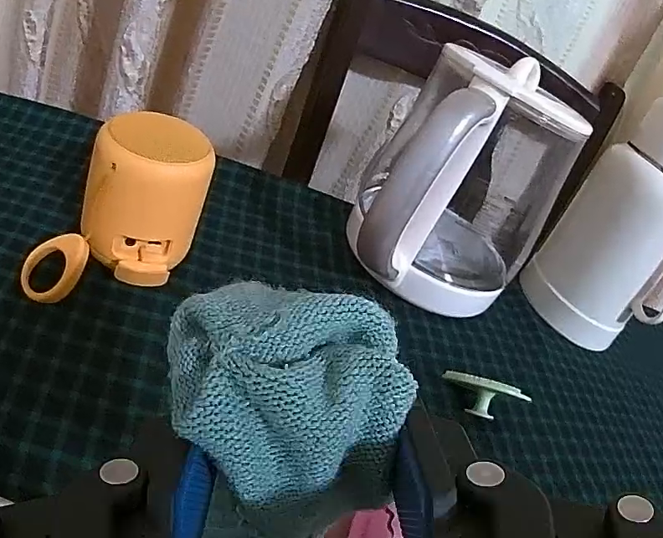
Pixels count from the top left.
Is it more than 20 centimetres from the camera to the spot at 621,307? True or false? true
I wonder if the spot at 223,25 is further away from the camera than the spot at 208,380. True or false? true
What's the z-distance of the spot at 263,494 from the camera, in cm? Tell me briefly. Maybe 9.1 centimetres.
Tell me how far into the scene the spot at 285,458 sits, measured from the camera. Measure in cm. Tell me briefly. 9.0 centimetres, roughly.
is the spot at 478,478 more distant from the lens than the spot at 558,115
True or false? false
